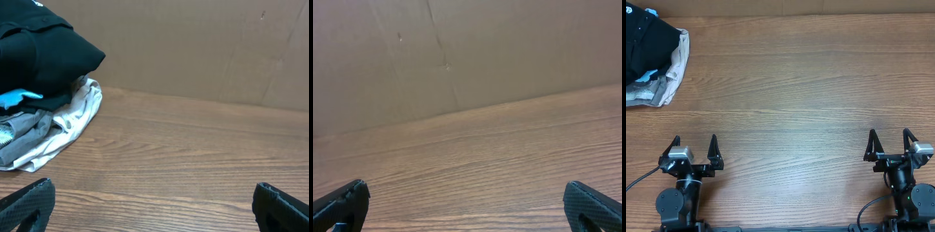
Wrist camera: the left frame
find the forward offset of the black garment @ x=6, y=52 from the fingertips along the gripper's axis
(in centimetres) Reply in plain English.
Along the tool axis, the black garment @ x=6, y=52 sits beyond the tool tip by 19.3cm.
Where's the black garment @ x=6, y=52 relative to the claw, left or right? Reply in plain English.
To reach the black garment @ x=6, y=52, the hand has to go left.
